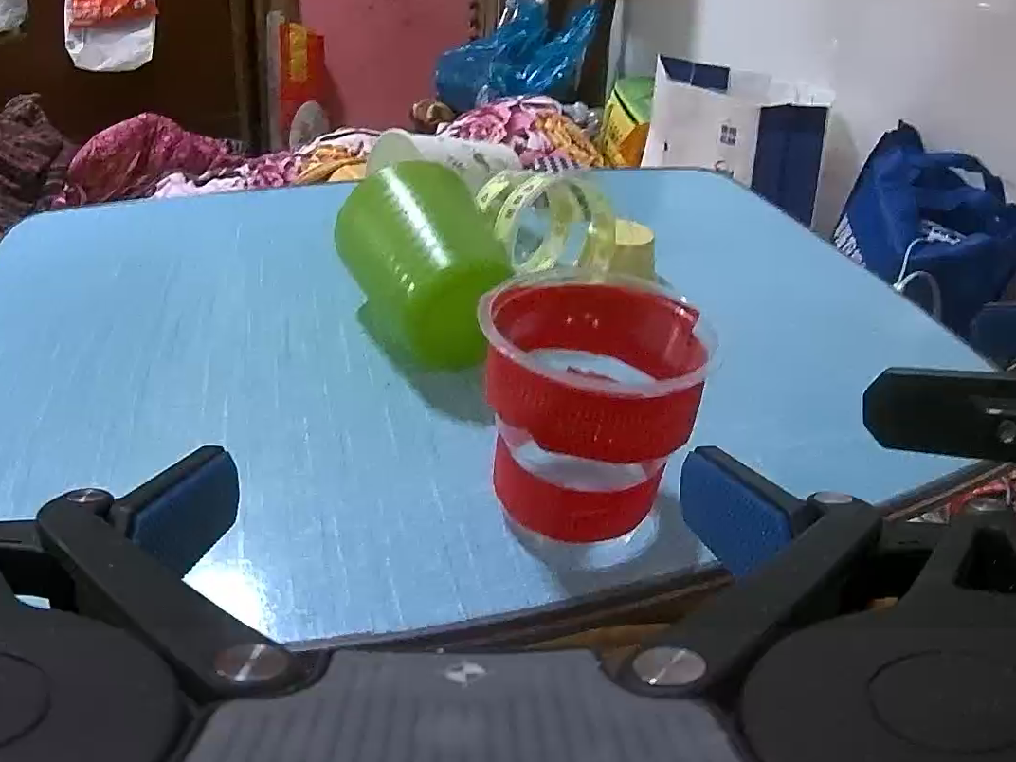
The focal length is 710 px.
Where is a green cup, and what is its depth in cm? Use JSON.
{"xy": [418, 246], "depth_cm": 30.1}
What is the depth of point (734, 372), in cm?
32.2
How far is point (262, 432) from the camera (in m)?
0.276
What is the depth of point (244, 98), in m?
2.445
